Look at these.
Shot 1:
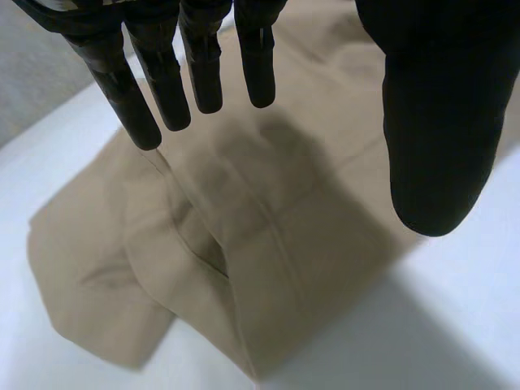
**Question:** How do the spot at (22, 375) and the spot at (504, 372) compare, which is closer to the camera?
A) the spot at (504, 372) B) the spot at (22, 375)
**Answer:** A

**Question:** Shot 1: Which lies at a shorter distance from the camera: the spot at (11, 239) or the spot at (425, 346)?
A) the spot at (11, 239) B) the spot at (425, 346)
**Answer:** B

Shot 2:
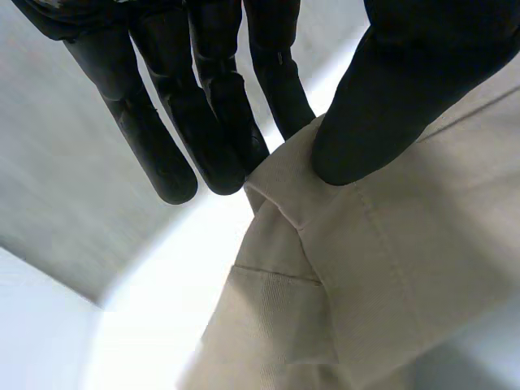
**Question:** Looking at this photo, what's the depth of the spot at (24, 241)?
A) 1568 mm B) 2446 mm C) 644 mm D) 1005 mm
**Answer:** C

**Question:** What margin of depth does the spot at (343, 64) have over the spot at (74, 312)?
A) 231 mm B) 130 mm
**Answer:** B

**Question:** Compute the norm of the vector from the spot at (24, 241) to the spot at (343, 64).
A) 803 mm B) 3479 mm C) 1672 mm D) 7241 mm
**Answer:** A

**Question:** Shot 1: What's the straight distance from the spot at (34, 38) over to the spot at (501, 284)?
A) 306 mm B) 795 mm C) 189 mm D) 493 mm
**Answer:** B

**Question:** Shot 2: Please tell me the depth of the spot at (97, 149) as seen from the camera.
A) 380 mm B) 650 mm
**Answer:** B

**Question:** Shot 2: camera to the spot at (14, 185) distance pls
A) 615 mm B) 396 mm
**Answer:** A

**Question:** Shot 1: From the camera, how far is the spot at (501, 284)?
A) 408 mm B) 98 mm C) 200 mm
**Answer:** C

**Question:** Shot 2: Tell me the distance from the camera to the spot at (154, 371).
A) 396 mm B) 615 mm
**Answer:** A

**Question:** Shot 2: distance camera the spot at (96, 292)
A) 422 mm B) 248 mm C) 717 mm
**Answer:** C

